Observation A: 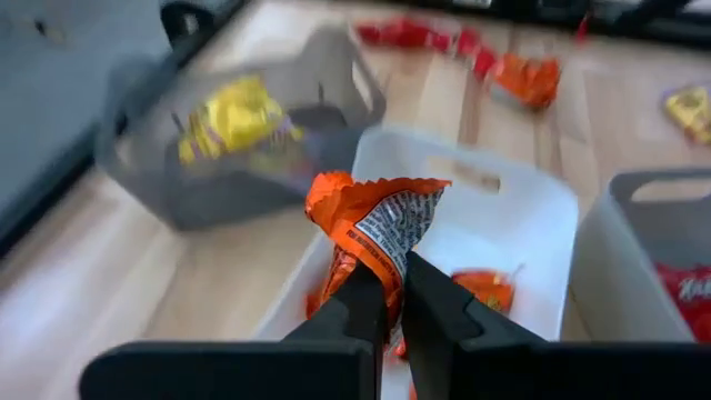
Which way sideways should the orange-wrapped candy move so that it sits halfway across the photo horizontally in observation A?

Left.

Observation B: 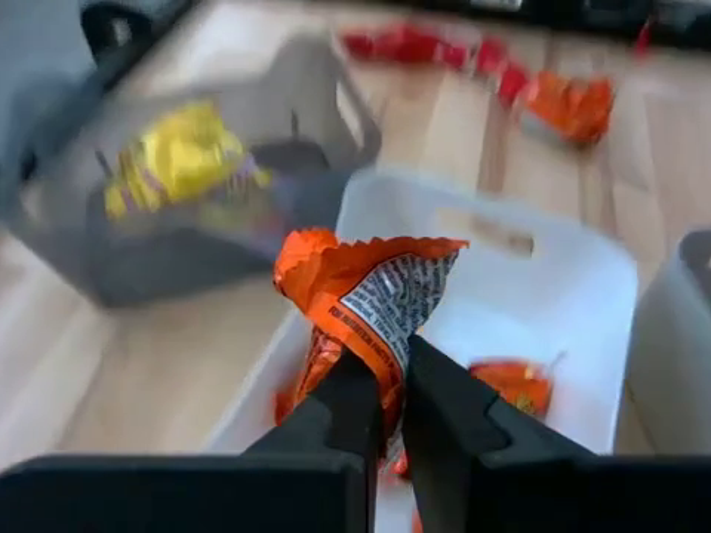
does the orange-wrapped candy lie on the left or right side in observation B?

Right.

